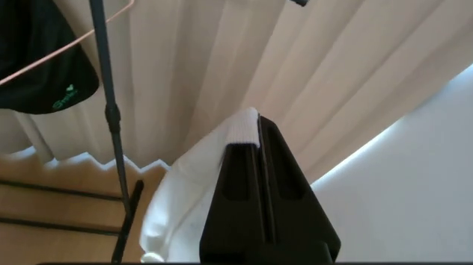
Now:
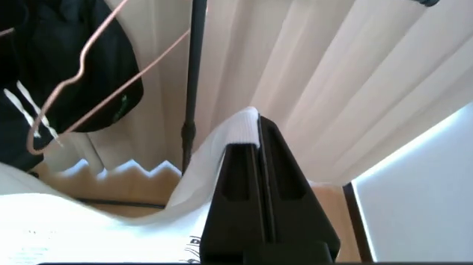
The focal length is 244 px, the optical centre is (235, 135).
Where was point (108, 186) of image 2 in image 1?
[58, 176]
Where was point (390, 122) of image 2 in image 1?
[336, 128]
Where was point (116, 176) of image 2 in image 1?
[67, 167]
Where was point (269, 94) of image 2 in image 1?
[217, 91]
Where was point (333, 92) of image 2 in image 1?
[279, 93]
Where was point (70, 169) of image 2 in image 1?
[16, 154]
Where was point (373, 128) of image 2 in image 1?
[321, 133]
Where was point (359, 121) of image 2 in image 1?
[307, 125]
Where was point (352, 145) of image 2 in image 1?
[303, 150]
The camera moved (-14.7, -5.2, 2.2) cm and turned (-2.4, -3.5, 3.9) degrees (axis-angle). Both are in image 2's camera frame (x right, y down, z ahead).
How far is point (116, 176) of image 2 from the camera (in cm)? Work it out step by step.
Same point in image 1: (67, 167)
Lens distortion: small
Corrected for the turn = (67, 167) rotated by (2.4, 3.5, -3.9) degrees = (91, 166)
Disparity in x = 91 − 116 = -25 px
Pixels from centre = 91 − 235 = -144 px
Depth = (focal length × move right − pixels from centre × move ahead) / disparity = (244 × (-14.7) − (-144) × 2.2) / (-25) = (-3586.8 − (-316.8)) / (-25) = -3270 / (-25) = 130.8 cm
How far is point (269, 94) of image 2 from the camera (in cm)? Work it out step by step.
Same point in image 1: (217, 91)
Lens distortion: small
Corrected for the turn = (217, 91) rotated by (2.4, 3.5, -3.9) degrees = (229, 81)
Disparity in x = 229 − 269 = -40 px
Pixels from centre = 229 − 235 = -6 px
Depth = (focal length × move right − pixels from centre × move ahead) / disparity = (244 × (-14.7) − (-6) × 2.2) / (-40) = (-3586.8 − (-13.2)) / (-40) = -3573.6 / (-40) = 89.3 cm
